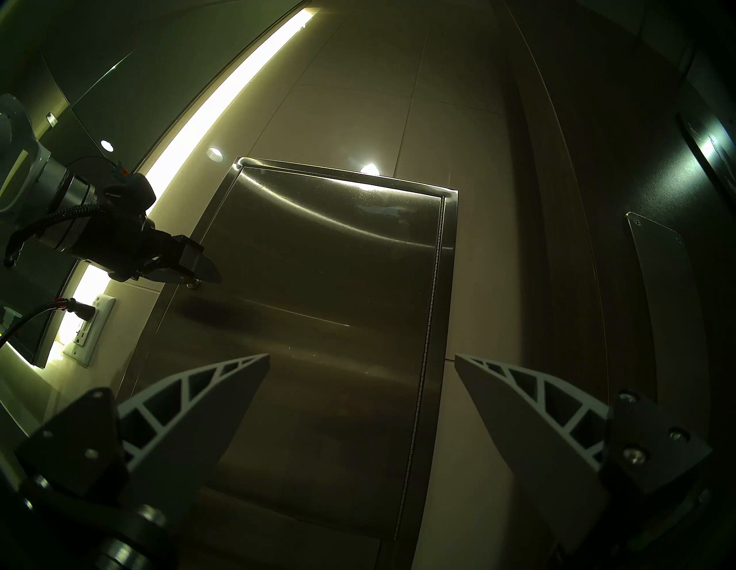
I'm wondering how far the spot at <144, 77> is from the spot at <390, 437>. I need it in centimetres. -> 73.4
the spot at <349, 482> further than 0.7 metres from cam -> no
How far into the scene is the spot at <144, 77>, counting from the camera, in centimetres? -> 41.6
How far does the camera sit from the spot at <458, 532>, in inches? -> 11.2
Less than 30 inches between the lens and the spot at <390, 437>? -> yes
